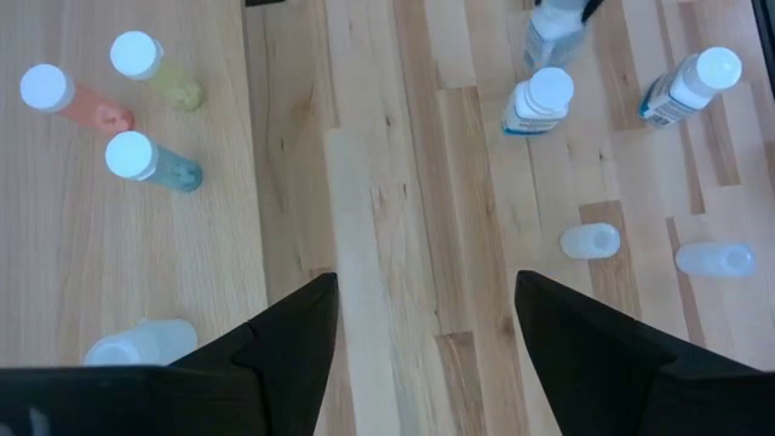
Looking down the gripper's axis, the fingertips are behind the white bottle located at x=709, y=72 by 27.5 centimetres.
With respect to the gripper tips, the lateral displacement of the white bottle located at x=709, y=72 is 27.1 centimetres to the right.
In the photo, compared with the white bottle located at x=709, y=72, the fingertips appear lower.
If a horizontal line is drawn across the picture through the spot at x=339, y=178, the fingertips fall below it.
